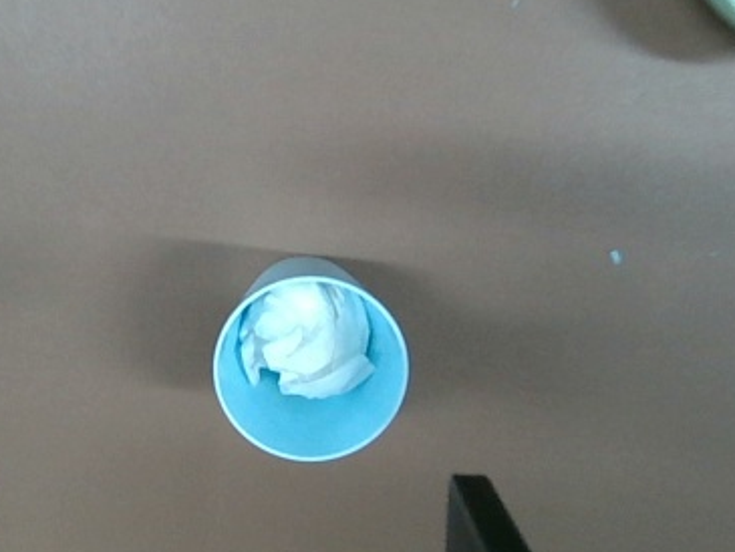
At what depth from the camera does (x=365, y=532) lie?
426 mm

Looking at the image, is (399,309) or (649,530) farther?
(649,530)

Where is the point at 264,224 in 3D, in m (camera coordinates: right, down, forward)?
(-0.051, -0.025, 0.378)

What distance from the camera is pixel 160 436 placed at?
399 millimetres

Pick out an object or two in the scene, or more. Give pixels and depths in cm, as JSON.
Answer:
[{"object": "white crumpled wad", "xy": [303, 339], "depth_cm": 35.0}]

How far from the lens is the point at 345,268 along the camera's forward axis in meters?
0.389

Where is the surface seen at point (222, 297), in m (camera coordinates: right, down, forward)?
(-0.072, 0.010, 0.384)

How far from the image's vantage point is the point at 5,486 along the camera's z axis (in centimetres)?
39.6

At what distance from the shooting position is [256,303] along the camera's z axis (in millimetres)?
357

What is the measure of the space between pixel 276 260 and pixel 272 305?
0.038m

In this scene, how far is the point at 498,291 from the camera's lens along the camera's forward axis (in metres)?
0.401

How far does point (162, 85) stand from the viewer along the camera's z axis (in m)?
0.355

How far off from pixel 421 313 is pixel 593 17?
0.162m

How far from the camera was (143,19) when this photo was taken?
346 millimetres

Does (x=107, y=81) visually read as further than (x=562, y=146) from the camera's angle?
No

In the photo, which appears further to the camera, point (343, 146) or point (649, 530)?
point (649, 530)

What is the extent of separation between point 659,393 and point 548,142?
0.144 m
